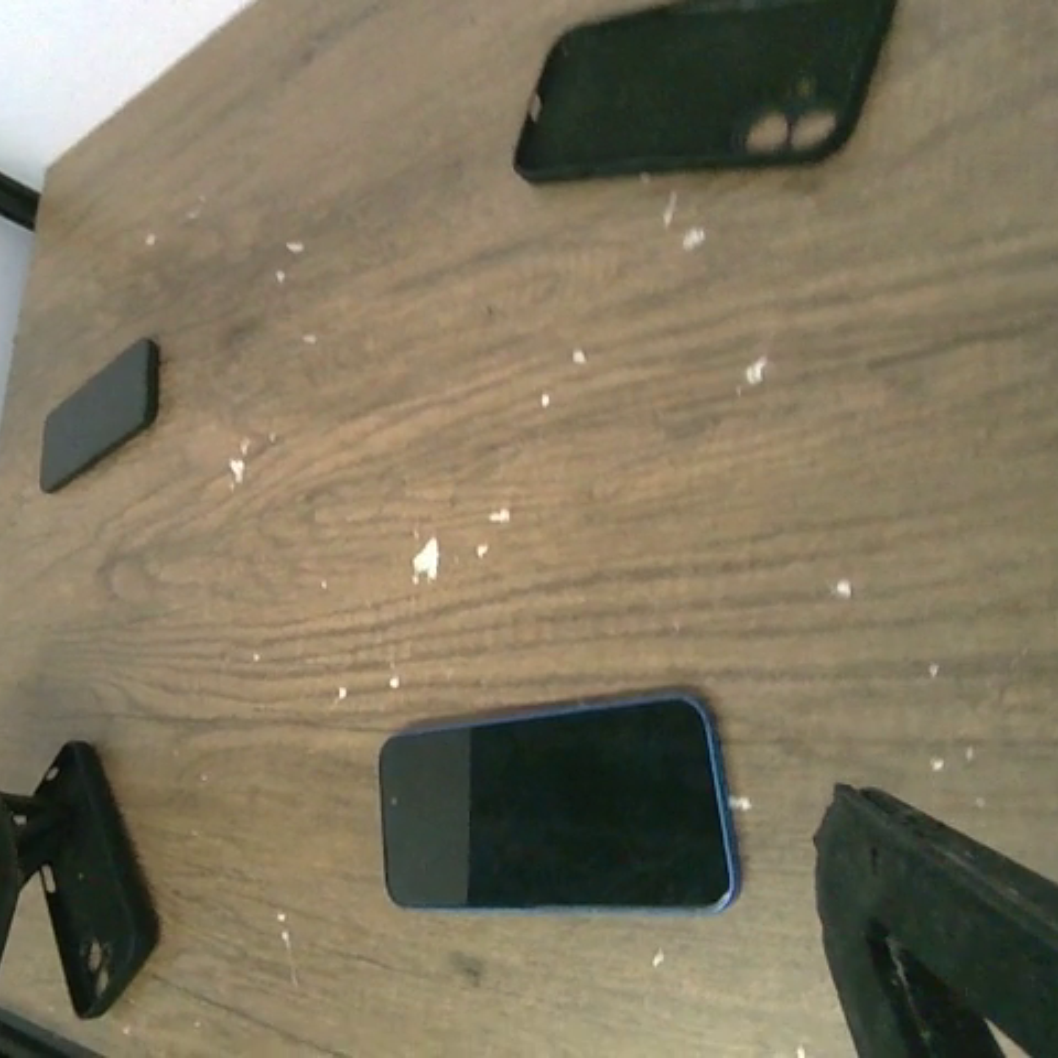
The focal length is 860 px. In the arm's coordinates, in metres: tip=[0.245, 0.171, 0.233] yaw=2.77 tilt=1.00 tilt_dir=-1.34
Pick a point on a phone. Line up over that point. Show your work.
Phone: pixel (589, 805)
Where the gripper would land: (907, 829)
Error right in the picture ≈ -0.100 m
Error up in the picture ≈ 0.007 m
Picture right, in the arm's axes = (cos(yaw), sin(yaw)) = (cos(2.77), sin(2.77)) = (-0.932, 0.363)
Picture up, in the arm's axes = (-sin(yaw), cos(yaw)) = (-0.363, -0.932)
Move = error right × picture right + error up × picture up = -0.100 × (-0.932, 0.363) + 0.007 × (-0.363, -0.932) = (0.091, -0.043) m
New position = tip + move = (0.245, 0.171) + (0.091, -0.043) = (0.336, 0.128) m
Length of the move = √(0.091² + (-0.043)²) = 0.101 m
Lined up to begin with (within 0.02 m)? 0.101 ≥ 0.02, so no
